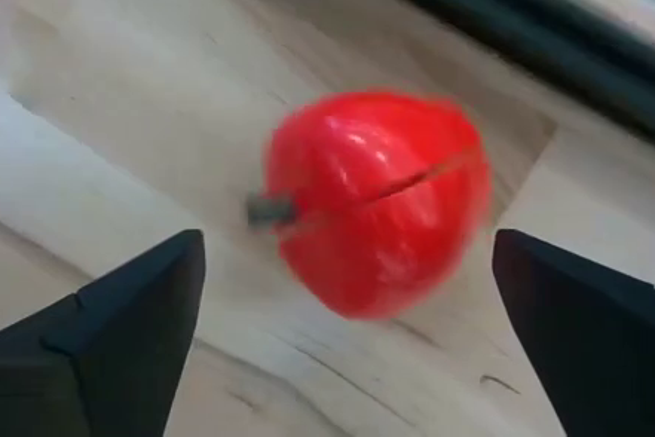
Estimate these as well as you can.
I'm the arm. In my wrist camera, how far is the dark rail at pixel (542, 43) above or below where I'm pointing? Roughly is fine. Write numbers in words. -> up by four centimetres
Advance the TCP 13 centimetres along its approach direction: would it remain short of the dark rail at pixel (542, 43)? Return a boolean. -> false
